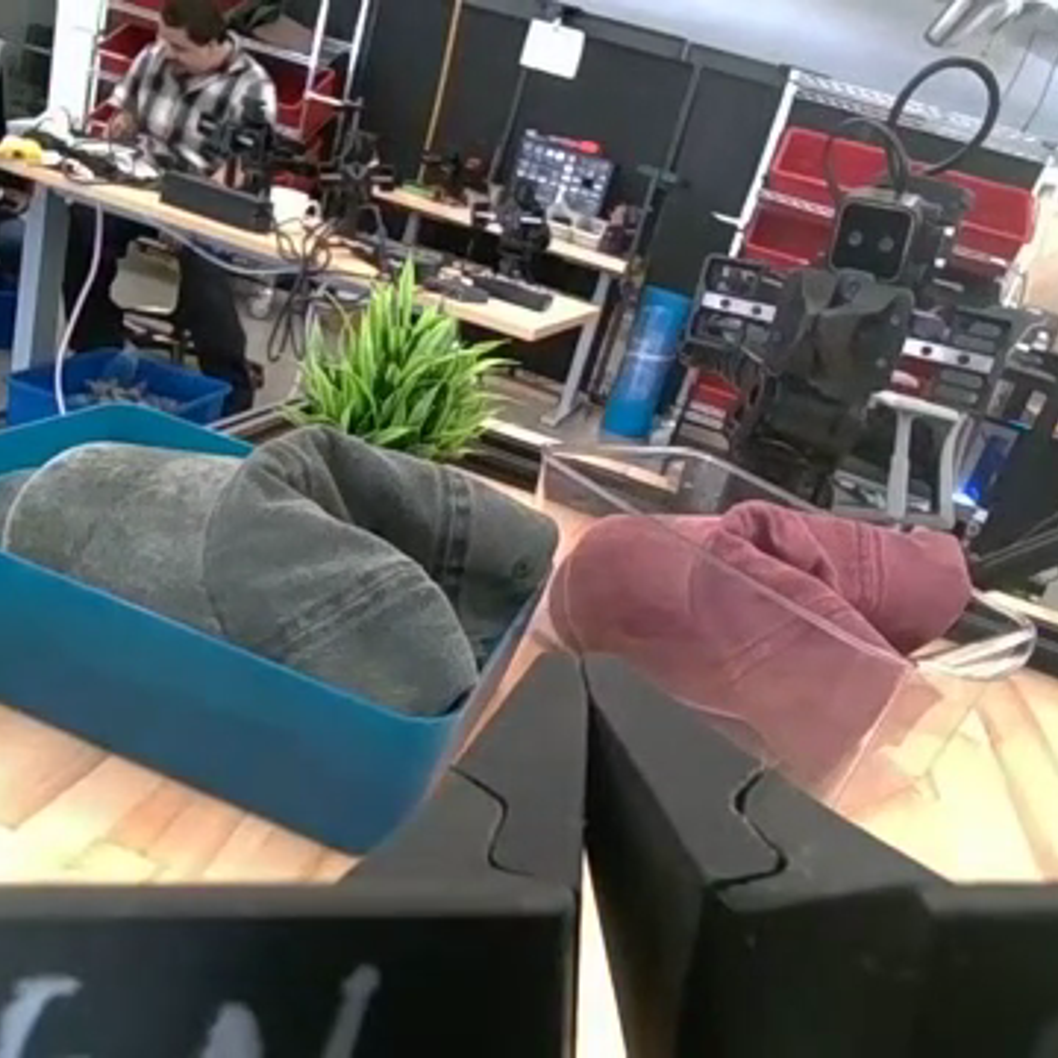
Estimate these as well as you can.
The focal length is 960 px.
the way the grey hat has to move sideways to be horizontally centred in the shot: right.
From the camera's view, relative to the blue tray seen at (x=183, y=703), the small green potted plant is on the right.
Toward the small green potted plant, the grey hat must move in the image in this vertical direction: up.
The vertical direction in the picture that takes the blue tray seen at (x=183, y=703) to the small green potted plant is up.
